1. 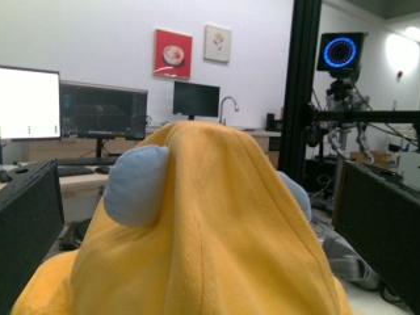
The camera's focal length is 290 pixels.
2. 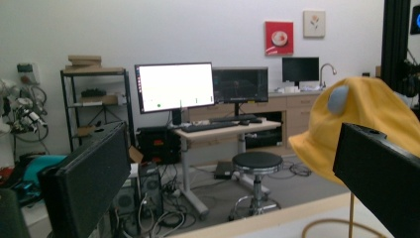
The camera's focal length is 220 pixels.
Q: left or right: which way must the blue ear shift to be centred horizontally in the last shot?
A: left
